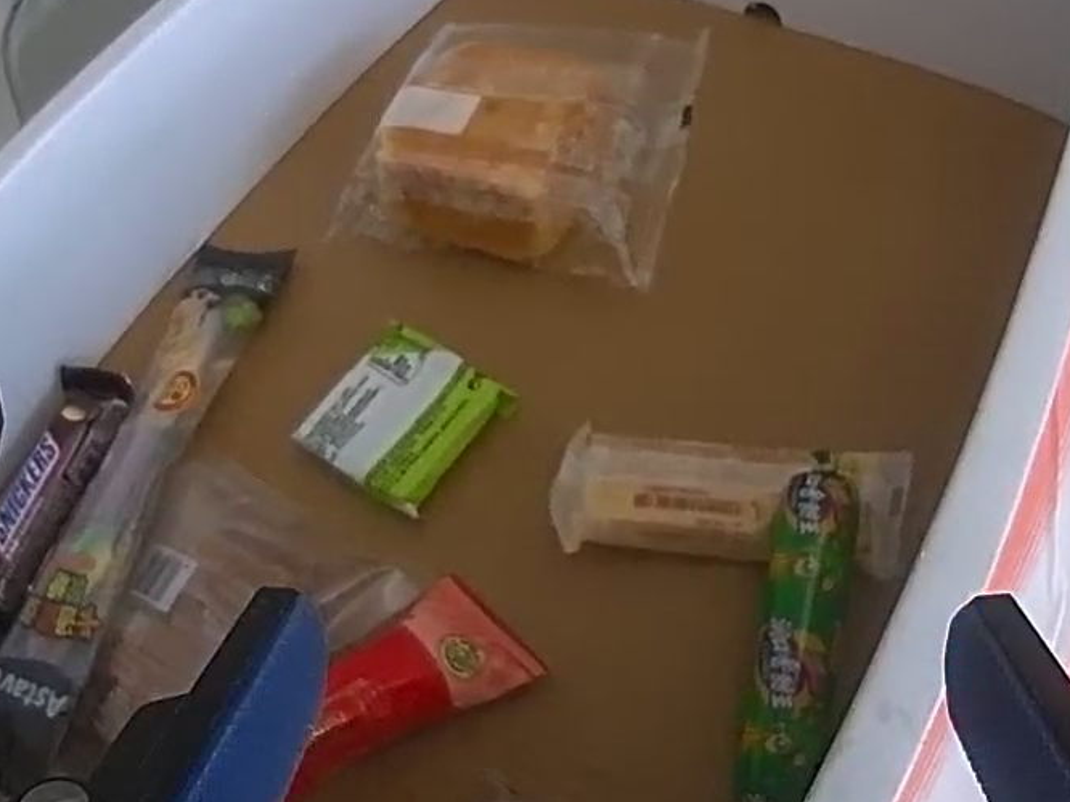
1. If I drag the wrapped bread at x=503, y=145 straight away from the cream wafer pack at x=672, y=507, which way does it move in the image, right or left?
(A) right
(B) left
(B) left
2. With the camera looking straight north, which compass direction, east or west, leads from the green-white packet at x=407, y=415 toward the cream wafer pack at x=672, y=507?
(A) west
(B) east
(B) east
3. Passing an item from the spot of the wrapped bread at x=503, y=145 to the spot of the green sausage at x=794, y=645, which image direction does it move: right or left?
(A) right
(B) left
(A) right
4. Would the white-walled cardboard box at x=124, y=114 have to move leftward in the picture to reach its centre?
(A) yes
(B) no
(B) no
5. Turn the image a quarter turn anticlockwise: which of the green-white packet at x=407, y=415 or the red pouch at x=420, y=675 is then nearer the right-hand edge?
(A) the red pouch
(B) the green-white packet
(A) the red pouch
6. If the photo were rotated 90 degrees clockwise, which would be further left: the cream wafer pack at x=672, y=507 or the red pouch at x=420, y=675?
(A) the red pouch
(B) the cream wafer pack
(A) the red pouch
